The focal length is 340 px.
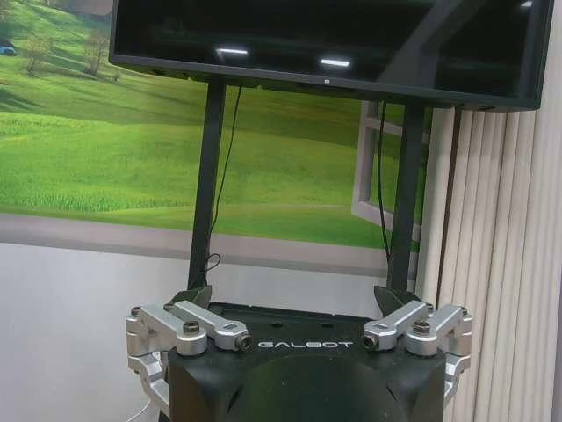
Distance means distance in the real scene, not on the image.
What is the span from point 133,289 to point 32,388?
0.41 metres

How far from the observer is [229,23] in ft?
2.48

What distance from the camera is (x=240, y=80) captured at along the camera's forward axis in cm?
79.0

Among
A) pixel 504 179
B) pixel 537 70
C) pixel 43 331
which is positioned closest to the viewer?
pixel 537 70

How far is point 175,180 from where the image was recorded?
1.00 metres

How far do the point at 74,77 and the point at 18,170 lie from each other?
1.018 ft

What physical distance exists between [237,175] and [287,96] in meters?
0.28

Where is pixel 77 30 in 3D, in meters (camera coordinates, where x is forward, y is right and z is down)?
(0.976, -0.568, -0.526)

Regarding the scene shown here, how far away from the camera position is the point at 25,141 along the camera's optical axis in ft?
3.21

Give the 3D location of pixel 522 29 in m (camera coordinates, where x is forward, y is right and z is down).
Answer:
(0.764, 0.552, -0.414)

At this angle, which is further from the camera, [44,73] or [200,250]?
[44,73]

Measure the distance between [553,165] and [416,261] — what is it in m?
0.43

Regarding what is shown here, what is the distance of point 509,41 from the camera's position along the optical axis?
764 millimetres

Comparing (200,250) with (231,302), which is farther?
(231,302)

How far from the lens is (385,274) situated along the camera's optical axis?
40.87 inches

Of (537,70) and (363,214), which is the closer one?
(537,70)

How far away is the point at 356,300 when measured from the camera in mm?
1037

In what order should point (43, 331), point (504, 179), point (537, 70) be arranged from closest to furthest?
point (537, 70)
point (504, 179)
point (43, 331)

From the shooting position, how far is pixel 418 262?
99.5cm

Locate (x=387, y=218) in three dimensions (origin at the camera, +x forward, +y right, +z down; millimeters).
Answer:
(1027, 334, 14)

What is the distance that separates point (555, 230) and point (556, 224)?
0.02 meters

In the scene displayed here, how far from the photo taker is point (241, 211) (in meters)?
1.01

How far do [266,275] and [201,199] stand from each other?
30.9 cm
